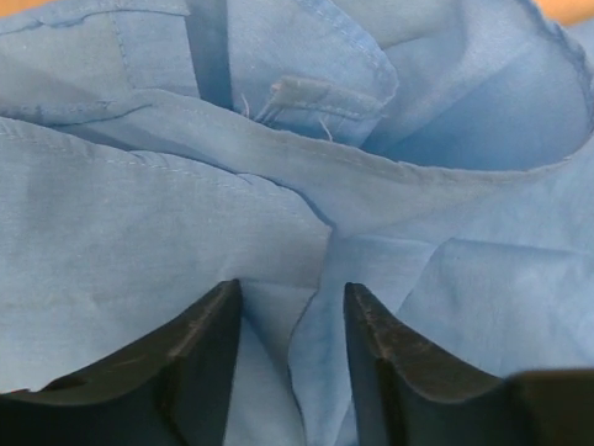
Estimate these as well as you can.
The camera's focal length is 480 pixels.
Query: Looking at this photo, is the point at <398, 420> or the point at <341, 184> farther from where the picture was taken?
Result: the point at <341, 184>
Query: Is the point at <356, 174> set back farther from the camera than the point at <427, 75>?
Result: no
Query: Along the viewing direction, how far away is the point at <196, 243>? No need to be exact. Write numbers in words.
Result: fourteen centimetres
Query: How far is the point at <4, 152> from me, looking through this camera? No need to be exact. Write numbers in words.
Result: thirteen centimetres
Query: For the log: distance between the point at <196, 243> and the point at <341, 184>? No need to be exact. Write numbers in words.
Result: five centimetres
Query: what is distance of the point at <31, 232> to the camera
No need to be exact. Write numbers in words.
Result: fourteen centimetres
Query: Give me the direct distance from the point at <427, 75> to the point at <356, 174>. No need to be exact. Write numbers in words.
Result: five centimetres
